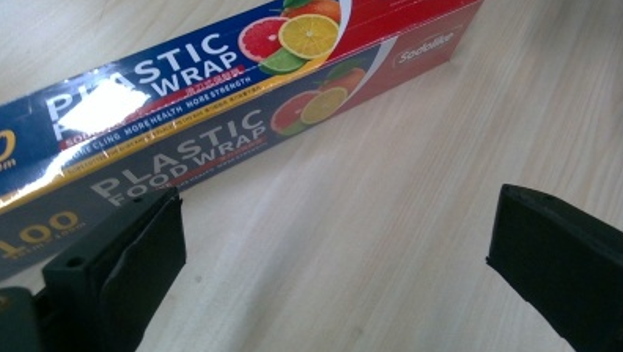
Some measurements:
The surface at (351, 272) appears at a camera distance of 0.181 m.
The camera sees the plastic wrap box located at (206, 76) at a depth of 0.157 m.
The distance from the camera to the surface at (609, 288) is 0.064 m.
Of the surface at (477, 33) and the surface at (469, 313), the one sitting further away is the surface at (477, 33).
